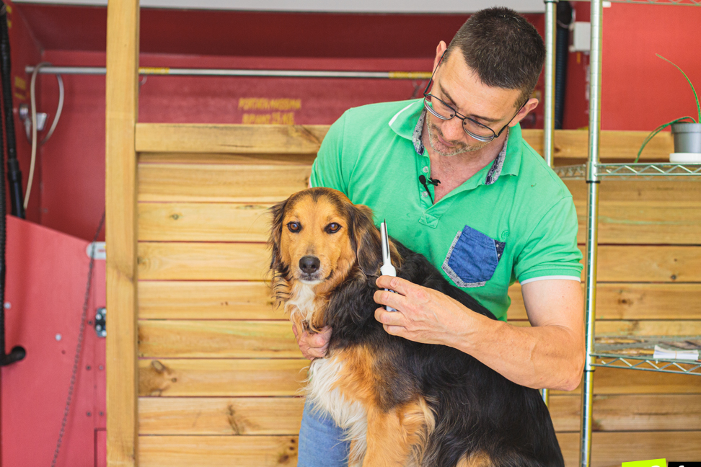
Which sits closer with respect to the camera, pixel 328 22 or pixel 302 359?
pixel 302 359

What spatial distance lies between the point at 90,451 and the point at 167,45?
218cm

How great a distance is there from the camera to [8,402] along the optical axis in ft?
8.72

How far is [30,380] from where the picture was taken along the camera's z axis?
105 inches

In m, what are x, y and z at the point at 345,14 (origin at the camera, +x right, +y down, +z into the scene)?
(-0.02, -1.14, 3.23)

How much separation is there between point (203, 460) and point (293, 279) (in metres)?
1.19

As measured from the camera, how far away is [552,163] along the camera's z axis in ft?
7.49

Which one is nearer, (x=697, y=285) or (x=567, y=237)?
(x=567, y=237)

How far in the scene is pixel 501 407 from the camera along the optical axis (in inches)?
55.1

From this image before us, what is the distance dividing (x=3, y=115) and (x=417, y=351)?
2330 millimetres

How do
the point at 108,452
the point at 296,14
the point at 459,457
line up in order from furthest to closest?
the point at 296,14 > the point at 108,452 > the point at 459,457

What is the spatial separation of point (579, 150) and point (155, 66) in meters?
2.49

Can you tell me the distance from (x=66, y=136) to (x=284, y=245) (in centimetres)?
254

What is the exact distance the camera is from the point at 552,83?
2.18 metres

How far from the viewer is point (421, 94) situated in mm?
3488

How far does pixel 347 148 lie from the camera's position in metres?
1.68

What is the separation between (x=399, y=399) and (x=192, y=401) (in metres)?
1.22

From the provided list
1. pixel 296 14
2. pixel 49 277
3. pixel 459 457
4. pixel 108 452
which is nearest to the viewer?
pixel 459 457

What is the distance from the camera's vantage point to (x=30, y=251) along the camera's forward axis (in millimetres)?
2629

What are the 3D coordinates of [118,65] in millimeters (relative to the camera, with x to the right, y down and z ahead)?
(-769, -556, 2093)

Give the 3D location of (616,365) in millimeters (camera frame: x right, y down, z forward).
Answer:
(863, 430, 1957)

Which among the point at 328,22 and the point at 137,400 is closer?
the point at 137,400

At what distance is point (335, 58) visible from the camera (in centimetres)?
370
